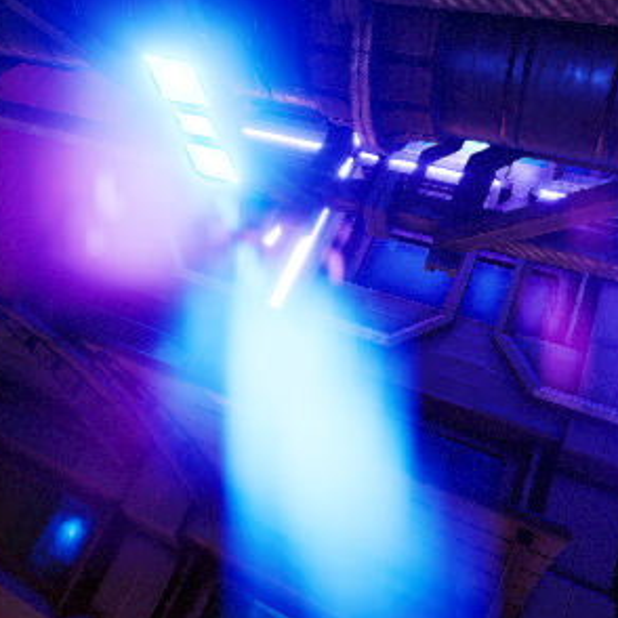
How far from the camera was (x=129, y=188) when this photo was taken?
13132mm

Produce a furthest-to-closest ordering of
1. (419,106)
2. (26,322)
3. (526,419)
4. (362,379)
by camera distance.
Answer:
(362,379), (526,419), (26,322), (419,106)

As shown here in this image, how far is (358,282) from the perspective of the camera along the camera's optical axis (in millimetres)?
11508

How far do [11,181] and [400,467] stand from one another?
8940 mm

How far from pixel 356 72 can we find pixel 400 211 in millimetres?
1280

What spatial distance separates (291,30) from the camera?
3.86 m

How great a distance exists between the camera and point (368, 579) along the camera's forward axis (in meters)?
8.74

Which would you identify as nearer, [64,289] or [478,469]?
[478,469]

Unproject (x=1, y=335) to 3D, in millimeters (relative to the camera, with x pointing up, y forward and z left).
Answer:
(-300, 8094, 3860)

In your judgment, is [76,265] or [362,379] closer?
[362,379]

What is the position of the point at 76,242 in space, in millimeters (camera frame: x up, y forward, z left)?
(1264, 11984, 4331)

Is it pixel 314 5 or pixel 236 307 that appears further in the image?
pixel 236 307

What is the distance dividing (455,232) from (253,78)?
1646 mm

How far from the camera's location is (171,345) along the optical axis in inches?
452

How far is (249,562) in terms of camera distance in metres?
9.01

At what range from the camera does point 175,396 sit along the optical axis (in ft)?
21.1

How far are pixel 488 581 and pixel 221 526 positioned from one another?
11.7ft

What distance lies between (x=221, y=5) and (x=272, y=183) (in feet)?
4.14

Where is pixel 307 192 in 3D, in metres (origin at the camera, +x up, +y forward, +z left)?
(0.88, 4.91, 0.03)

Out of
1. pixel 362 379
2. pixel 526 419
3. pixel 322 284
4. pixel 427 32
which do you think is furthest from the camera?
pixel 322 284

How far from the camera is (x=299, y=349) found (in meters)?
10.3

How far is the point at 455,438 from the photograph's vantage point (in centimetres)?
991

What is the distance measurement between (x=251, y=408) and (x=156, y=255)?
692 cm
